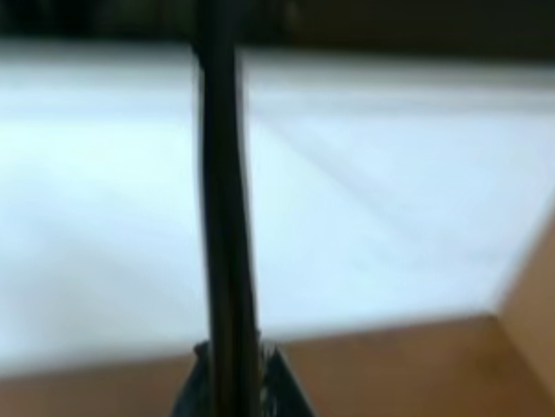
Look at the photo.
What's the distance to the spot at pixel (x=535, y=329) from the camera position? Report lengths in meters.

approximately 0.864 m

Which is farther out, the spot at pixel (x=452, y=26) or the spot at pixel (x=389, y=384)?

the spot at pixel (x=389, y=384)

Find the distance between the spot at pixel (x=94, y=314) and the camera. Report lengths in meters.

approximately 0.681 m

Can you tell if the spot at pixel (x=421, y=334) is more than 2 m away from the camera?

nope

Say how far the spot at pixel (x=353, y=152) is from the spot at pixel (x=421, y=334). Report lengths in meters.

approximately 0.344 m

At what distance from the camera does the spot at pixel (x=353, y=152) appear? Report lengths in meters.

approximately 0.657 m

